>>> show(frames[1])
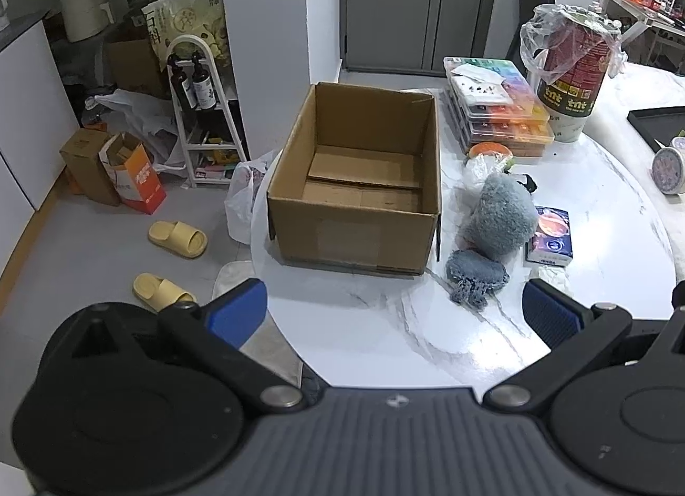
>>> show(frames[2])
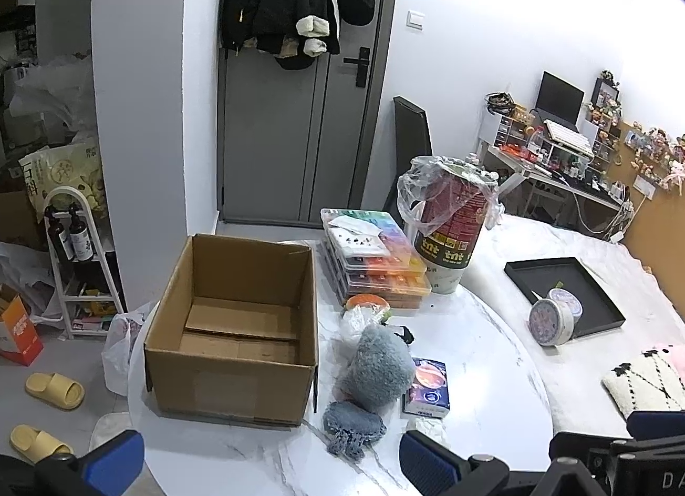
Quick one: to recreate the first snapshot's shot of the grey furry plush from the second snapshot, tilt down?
Yes.
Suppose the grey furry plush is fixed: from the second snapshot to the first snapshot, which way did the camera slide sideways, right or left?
Left.
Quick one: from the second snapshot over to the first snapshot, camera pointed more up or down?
Down.
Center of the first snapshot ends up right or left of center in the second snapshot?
Left.
